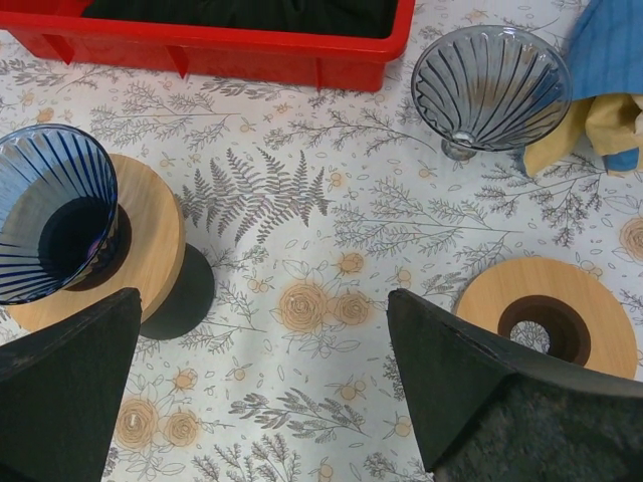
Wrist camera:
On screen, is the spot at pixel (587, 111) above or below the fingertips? above
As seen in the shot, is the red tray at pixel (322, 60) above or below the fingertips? above
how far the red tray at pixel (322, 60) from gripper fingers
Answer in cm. 30.4 cm
